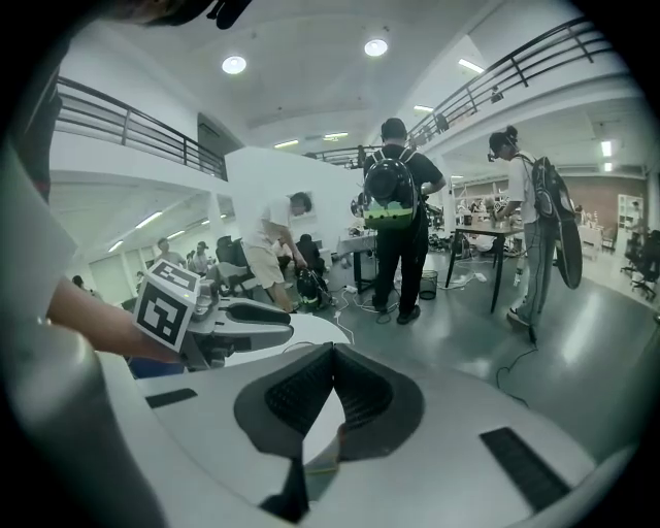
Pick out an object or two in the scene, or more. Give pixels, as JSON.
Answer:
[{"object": "white round table", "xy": [315, 329]}]

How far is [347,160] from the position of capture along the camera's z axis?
5770mm

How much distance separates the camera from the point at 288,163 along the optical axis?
12.664 feet

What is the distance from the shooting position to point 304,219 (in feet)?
13.962

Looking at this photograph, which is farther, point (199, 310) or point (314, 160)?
point (314, 160)

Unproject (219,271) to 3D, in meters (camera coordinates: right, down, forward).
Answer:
(-1.613, 0.111, 1.928)

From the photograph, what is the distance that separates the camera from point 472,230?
123.4 centimetres

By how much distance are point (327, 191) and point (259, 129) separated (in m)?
4.726

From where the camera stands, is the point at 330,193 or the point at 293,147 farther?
the point at 293,147

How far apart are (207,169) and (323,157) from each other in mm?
4218

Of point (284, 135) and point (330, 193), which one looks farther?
point (284, 135)

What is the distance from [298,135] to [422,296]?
8459mm

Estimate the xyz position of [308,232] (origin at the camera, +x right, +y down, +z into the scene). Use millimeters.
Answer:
(-679, -892, 4340)

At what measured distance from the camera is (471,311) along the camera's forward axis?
1286mm

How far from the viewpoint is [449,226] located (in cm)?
380.8

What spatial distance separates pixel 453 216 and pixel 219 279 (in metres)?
5.618

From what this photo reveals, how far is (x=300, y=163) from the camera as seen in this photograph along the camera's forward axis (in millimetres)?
3900

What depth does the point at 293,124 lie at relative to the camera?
5.370 metres
